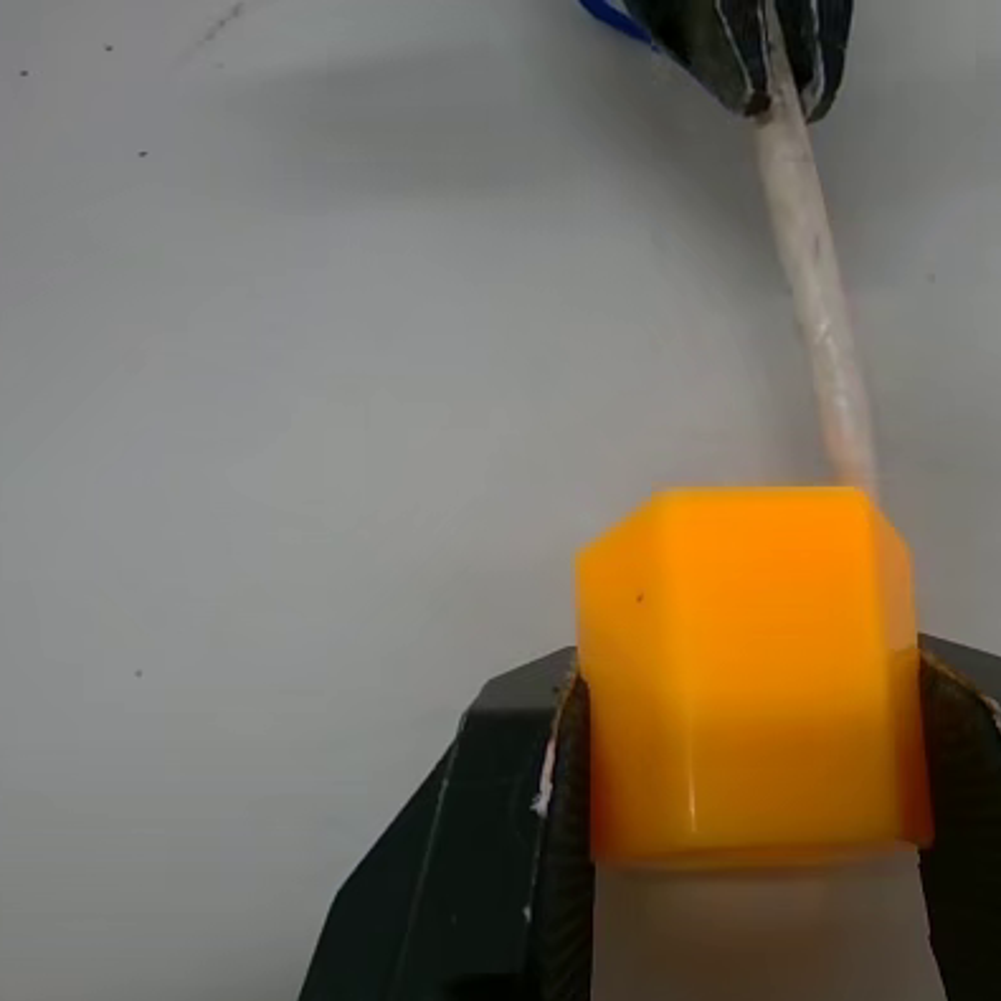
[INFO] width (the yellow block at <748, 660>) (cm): 2.8
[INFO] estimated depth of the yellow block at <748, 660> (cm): 7.8
